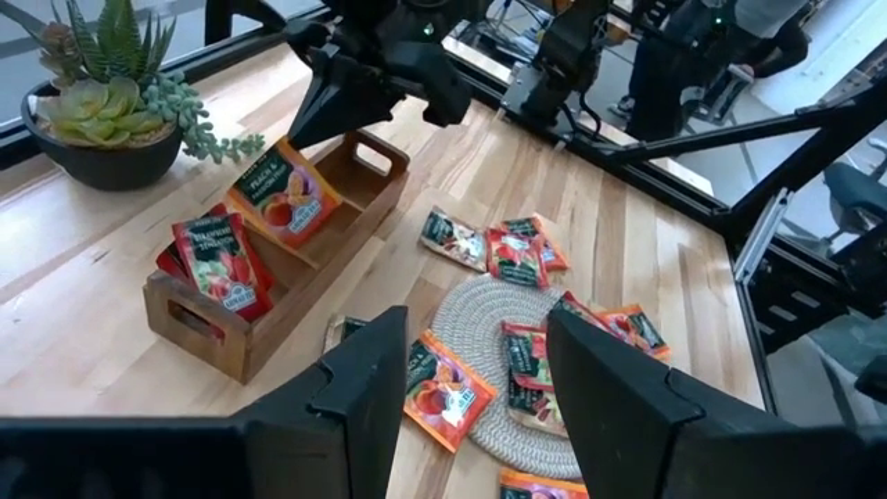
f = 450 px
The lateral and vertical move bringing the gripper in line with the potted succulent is 9.8 inches to the left and 1.5 inches up.
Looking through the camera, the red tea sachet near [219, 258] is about 11.8 inches away.
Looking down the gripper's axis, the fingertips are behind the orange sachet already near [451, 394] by 7.5 inches.
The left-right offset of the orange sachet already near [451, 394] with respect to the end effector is 0.3 inches to the left.
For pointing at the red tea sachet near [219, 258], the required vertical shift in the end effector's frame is down.
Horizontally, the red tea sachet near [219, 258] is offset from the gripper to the left.
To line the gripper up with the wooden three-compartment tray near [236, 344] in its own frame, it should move 5.5 inches to the left and 3.6 inches down.
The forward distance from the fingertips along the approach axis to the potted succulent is 9.1 inches.
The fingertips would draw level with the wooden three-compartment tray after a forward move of 5.6 inches.
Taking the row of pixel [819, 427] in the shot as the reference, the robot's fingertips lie above it.
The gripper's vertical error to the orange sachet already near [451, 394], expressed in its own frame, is 6.5 inches down.
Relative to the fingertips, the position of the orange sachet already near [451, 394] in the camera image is lower.
